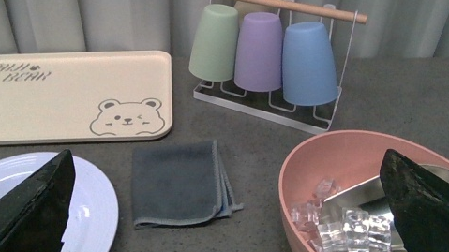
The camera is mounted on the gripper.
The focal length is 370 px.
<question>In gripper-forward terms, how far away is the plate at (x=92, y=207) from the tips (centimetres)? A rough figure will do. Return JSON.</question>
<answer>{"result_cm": 21}</answer>
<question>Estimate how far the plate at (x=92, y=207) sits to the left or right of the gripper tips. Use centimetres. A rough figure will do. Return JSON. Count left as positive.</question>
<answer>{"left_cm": 12}</answer>
